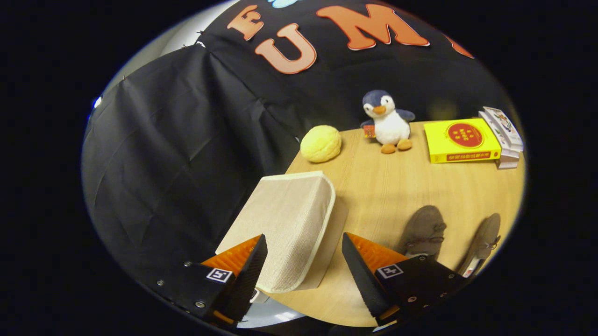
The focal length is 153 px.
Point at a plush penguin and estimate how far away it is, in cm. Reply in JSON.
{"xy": [387, 122], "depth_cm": 40.8}
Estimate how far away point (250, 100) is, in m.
0.877
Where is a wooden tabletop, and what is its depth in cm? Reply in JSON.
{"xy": [387, 187], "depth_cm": 38.6}
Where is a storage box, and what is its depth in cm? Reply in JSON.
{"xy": [284, 224], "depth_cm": 25.2}
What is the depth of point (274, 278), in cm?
17.7
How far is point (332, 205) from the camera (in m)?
0.285
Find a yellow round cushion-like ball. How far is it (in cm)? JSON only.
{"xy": [321, 143], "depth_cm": 54.1}
